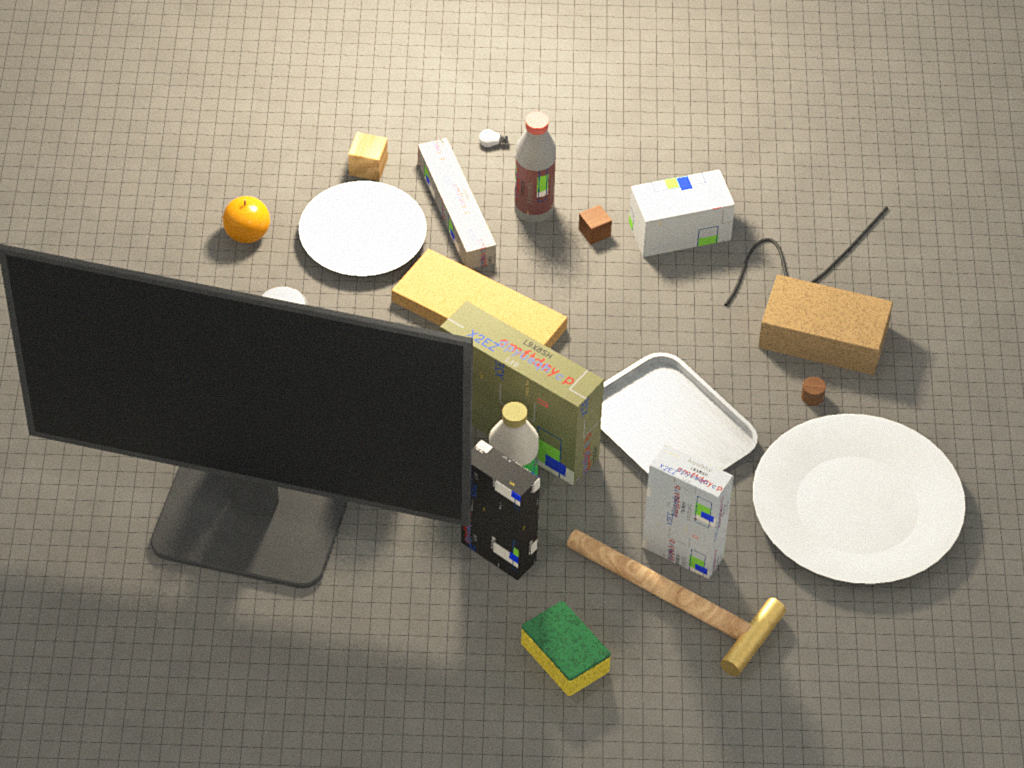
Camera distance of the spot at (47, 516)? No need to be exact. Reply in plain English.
About 3.7 m from the camera.
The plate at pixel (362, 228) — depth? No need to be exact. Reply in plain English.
Roughly 4.0 m.
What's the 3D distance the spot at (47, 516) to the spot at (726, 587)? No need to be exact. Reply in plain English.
About 0.8 m, straight-line.
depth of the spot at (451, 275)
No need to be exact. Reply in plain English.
Close to 4.0 m.
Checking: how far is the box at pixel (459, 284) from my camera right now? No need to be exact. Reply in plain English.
It's about 4.0 m away.
